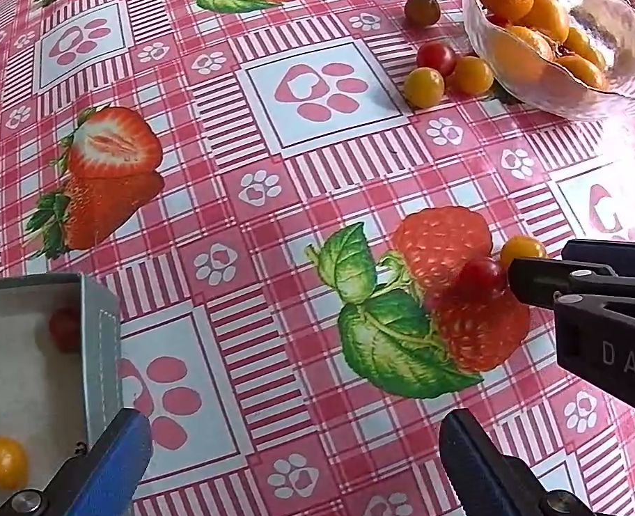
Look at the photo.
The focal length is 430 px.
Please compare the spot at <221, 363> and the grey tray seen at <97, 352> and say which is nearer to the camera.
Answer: grey tray seen at <97, 352>
